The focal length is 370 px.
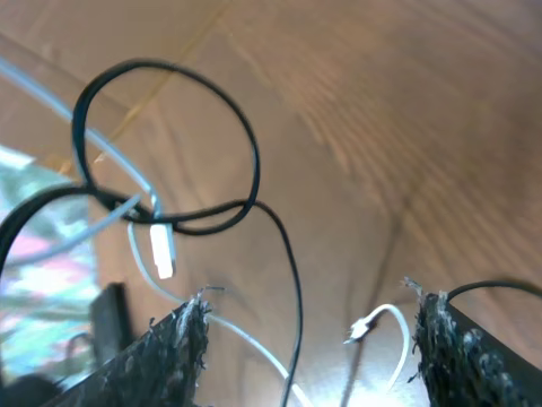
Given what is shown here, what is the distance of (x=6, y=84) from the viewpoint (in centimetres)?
69.2

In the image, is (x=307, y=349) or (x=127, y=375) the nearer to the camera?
(x=127, y=375)

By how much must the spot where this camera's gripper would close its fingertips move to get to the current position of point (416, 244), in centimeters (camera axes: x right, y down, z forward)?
(12.6, 0.4, 23.4)

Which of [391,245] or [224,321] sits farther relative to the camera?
[224,321]

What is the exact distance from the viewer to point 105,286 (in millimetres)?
640

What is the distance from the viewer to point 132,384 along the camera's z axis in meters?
0.066

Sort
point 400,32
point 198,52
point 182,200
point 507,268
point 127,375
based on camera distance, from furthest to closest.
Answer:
point 198,52
point 182,200
point 400,32
point 507,268
point 127,375

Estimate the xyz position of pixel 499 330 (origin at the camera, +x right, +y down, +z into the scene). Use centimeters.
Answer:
(17.4, 9.7, 26.4)

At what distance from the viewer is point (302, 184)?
441 mm

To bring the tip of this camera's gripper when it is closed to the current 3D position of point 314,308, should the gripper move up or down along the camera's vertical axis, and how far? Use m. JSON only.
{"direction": "down", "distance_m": 0.073}

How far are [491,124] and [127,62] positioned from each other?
25.82 inches

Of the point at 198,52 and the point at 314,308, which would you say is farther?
the point at 198,52

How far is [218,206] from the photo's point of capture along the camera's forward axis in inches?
20.41

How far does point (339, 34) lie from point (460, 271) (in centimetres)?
35.7

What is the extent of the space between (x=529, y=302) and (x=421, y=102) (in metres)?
0.219

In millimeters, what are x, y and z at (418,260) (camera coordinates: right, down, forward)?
(134, 52, 322)

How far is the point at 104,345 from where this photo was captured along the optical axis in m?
0.534

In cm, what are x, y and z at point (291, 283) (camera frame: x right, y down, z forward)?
(2.4, 8.7, 40.2)

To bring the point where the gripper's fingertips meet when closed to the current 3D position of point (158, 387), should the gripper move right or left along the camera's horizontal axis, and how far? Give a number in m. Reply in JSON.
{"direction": "left", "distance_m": 0.030}

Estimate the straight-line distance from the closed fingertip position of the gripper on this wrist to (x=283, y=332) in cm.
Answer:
30.9

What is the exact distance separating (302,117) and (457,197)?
235 mm

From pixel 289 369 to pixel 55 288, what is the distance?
938mm

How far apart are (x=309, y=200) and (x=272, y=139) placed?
0.401 feet

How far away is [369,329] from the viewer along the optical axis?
329 mm

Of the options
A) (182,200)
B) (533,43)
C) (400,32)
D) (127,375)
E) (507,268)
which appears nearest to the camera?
(127,375)

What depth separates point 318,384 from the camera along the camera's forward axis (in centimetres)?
34.2

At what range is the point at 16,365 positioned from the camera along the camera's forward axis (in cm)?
123.5
